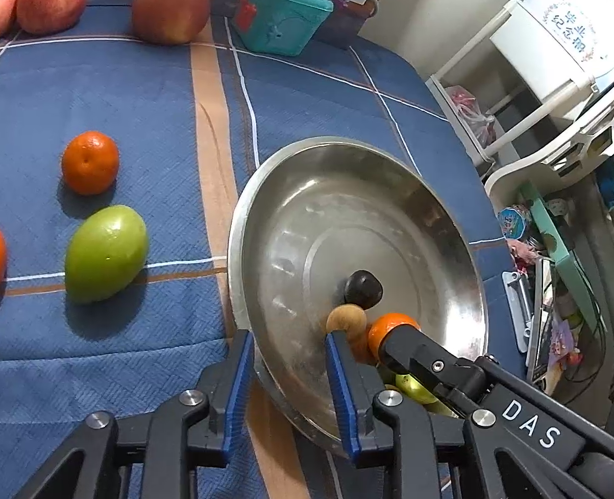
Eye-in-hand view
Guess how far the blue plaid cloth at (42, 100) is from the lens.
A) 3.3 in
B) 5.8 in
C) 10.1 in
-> B
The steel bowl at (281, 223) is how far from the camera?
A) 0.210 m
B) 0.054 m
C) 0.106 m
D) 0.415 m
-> A
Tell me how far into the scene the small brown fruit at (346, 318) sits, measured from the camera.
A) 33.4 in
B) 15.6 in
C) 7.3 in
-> C
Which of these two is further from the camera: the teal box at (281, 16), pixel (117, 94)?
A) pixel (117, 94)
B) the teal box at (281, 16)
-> B
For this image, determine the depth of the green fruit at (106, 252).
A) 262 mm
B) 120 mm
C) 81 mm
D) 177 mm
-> B
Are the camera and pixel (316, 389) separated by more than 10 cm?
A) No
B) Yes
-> B
